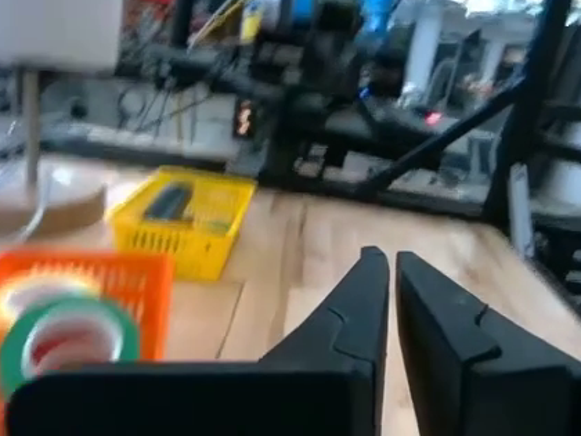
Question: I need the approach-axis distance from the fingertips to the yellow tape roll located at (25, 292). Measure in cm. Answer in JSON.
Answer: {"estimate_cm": 14.3}

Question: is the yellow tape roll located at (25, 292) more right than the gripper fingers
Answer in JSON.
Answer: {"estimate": false}

